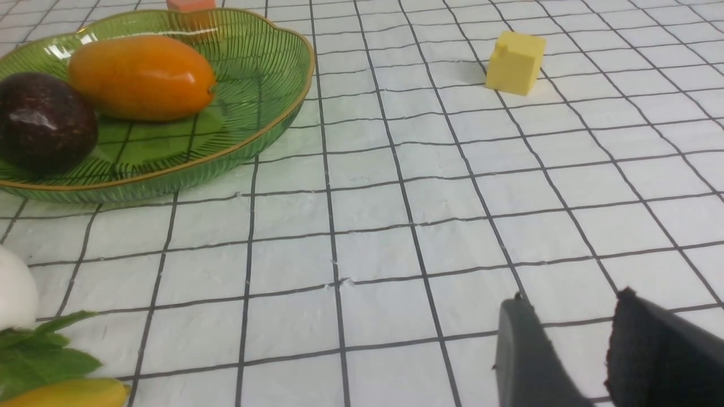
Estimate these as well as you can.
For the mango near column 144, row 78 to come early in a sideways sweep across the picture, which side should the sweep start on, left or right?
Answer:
left
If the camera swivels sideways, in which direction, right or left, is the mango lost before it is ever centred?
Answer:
right
